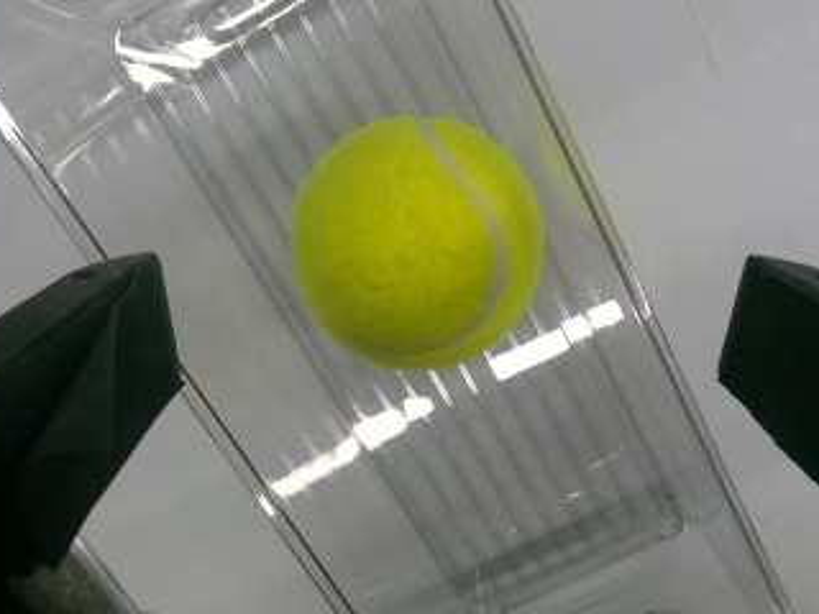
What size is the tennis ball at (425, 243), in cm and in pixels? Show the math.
Physical size ≈ 6.0 cm
Edges: (293, 243), (541, 243)
Apparent size = 541 - 293 = 248 px
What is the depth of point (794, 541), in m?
0.215
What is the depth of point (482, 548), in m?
0.213
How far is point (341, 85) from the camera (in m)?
0.174
